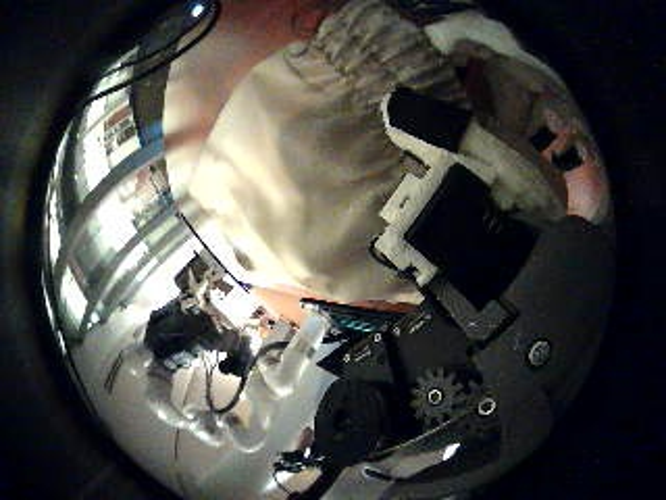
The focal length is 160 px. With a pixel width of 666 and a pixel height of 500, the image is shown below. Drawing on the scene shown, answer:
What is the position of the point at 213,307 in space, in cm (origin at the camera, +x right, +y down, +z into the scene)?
(-21.8, 11.6, 24.4)

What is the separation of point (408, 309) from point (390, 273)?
0.106 meters

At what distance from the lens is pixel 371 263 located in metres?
0.129

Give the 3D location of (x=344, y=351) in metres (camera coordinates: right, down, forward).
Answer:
(0.067, 0.430, 0.568)

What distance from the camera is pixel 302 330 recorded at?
1.720 feet

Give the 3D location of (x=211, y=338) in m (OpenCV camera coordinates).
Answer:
(-0.215, 0.171, 0.219)

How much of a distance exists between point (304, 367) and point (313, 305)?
0.732ft

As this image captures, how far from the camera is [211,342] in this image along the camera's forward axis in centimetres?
21.6

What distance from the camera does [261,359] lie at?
0.468 m

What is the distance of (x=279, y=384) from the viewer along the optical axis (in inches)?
14.80

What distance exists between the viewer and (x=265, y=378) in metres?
0.398

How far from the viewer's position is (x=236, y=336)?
266 millimetres

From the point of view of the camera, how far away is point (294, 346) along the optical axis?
476mm

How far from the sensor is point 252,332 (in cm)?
27.6

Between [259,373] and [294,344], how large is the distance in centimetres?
17.2
